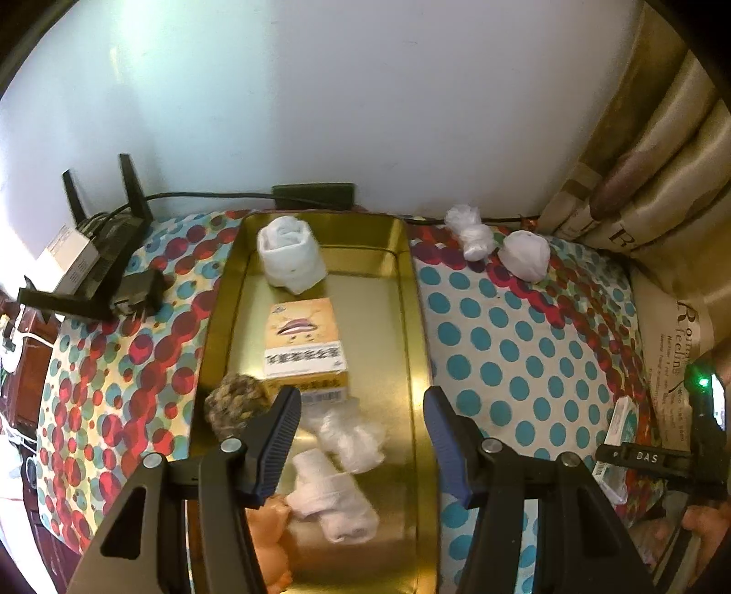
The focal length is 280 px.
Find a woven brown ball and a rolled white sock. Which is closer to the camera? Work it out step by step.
Woven brown ball: pixel (235, 402), depth ≈ 15.1 cm
Rolled white sock: pixel (290, 258), depth ≈ 21.1 cm
Compare the depths: 15.1 < 21.1
Answer: woven brown ball
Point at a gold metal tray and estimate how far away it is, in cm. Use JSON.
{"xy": [414, 320], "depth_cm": 21.3}
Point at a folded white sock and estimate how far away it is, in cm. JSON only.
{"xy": [336, 501], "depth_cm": 14.0}
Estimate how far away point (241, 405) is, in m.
0.152
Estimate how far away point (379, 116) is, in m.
0.235
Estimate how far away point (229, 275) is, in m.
0.213
